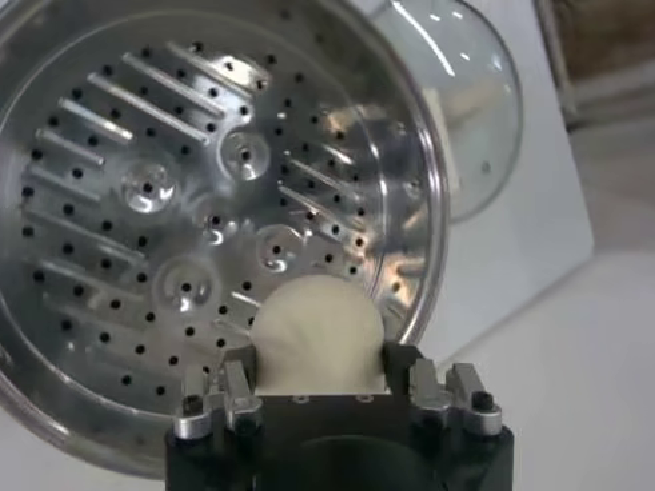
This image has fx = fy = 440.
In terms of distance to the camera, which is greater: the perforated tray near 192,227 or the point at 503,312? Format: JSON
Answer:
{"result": "point at 503,312"}
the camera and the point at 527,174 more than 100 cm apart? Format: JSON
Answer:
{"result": false}
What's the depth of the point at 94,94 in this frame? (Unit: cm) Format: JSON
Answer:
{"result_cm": 27.4}
